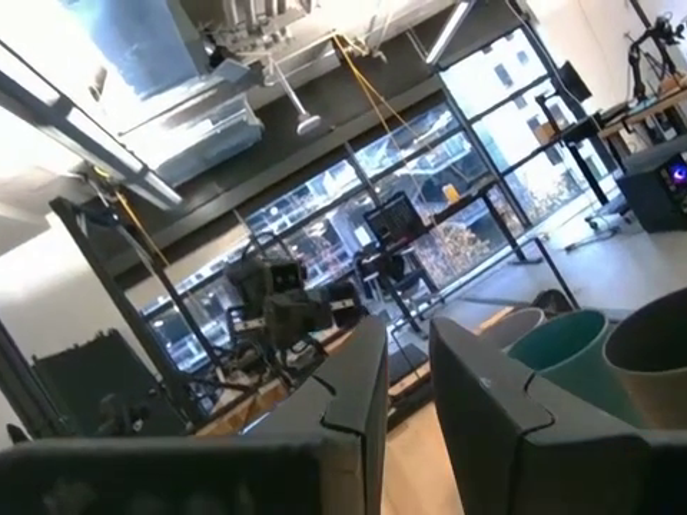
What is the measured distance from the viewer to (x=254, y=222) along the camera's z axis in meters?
4.680

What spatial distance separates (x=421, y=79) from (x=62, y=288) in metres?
3.777

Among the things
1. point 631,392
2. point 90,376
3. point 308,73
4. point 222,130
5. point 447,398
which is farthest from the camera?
point 308,73

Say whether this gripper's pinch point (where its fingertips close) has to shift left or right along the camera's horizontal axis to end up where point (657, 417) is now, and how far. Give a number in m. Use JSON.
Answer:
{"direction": "right", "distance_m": 0.115}

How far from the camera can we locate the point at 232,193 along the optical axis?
4.670 meters

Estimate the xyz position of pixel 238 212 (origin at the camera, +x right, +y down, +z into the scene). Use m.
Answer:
(-1.024, -0.443, 4.663)

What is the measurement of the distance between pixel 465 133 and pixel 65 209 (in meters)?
3.799

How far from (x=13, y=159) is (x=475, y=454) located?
4.103m

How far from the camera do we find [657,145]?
343.8 cm

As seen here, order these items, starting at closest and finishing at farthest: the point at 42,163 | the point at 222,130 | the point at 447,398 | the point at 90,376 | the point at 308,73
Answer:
the point at 447,398
the point at 90,376
the point at 42,163
the point at 222,130
the point at 308,73

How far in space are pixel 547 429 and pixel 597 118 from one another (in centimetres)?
448.7

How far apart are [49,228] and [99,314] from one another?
37.39 inches

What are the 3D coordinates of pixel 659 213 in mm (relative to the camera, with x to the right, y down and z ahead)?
(2294, -317, 3215)

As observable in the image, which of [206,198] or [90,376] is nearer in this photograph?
[90,376]

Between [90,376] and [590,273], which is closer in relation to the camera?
[90,376]

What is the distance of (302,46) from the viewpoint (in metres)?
3.915

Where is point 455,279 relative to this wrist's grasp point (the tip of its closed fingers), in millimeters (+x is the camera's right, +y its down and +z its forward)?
(1121, 206, 4537)

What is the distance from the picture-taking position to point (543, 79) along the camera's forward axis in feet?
15.465

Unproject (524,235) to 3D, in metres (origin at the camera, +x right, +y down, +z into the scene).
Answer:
(1.838, -0.224, 4.608)

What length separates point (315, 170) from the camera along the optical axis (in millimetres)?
4708

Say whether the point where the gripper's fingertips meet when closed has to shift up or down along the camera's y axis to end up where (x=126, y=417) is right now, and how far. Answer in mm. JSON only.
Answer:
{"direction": "down", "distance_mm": 616}

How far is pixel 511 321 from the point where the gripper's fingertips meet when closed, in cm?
38.2

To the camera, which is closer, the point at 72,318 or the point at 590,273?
the point at 590,273

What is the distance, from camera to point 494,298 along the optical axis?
13.981 ft

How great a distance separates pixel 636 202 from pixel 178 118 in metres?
3.571

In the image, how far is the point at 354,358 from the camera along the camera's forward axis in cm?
8.2

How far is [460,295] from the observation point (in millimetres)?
4656
